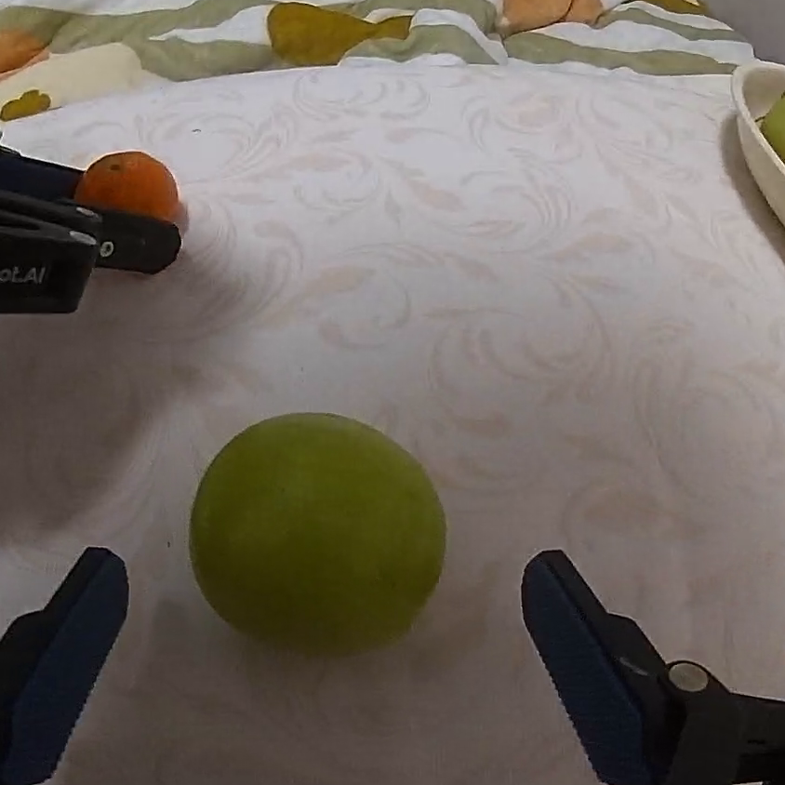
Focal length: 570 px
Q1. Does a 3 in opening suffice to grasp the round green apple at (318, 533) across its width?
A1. Yes.

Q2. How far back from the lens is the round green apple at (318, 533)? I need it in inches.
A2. 3.7

